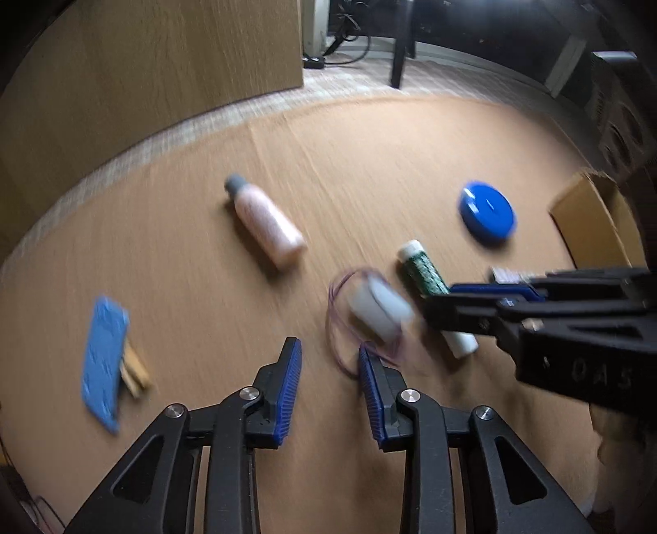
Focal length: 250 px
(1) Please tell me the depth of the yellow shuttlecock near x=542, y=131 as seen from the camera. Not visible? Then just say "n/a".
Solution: n/a
(2) Find the blue round lid and give the pixel. Not visible? Then just say "n/a".
Solution: x=488, y=212
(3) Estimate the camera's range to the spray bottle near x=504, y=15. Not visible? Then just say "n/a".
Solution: n/a
(4) Point to a brown mat. Not visible? Then just say "n/a".
Solution: x=349, y=164
